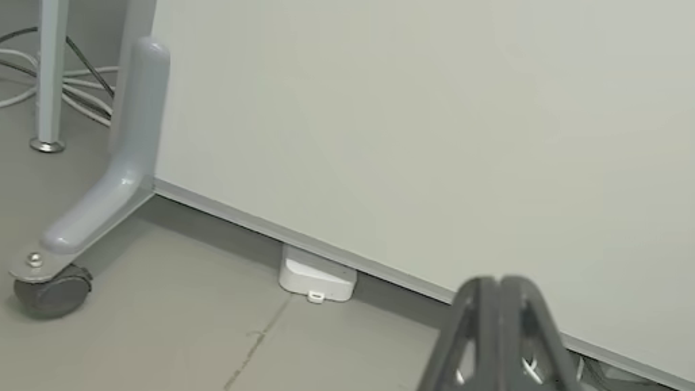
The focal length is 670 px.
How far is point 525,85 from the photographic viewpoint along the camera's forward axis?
0.681 metres

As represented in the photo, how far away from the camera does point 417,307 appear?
903mm

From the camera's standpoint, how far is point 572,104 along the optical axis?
67.5cm

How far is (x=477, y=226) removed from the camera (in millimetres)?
773

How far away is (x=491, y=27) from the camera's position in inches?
26.29

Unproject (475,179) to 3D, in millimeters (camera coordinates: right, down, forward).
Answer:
(145, -19, 747)

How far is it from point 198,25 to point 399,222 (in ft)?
0.982

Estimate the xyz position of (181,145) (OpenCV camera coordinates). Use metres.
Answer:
(-0.183, -0.055, 0.835)

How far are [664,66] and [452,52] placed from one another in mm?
219

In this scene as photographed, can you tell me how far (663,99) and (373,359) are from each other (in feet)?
1.473

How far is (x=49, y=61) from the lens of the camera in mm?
949

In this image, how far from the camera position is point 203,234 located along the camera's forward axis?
92.4 centimetres

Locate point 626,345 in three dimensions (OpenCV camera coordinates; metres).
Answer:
(0.356, 0.193, 0.789)

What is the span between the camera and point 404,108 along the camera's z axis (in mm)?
734

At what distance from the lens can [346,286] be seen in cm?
86.9
